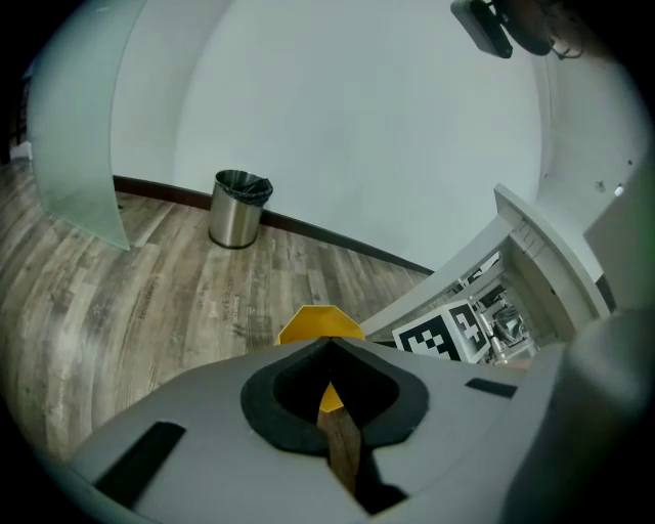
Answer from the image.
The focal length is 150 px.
> Which has more distance from the camera: the spot at pixel 320,148 or the steel bin at 238,210?
The spot at pixel 320,148
> Which has more distance from the camera: the spot at pixel 365,289 or the spot at pixel 189,235?
The spot at pixel 365,289
> Which has more distance from the camera: the spot at pixel 382,229 or the spot at pixel 379,121?
The spot at pixel 382,229
> Which has more distance from the camera: the spot at pixel 261,147 or the spot at pixel 366,258?
The spot at pixel 366,258
> Let me check the distance from the spot at pixel 261,147 to the steel bin at 238,210.
Approximately 34.0 centimetres
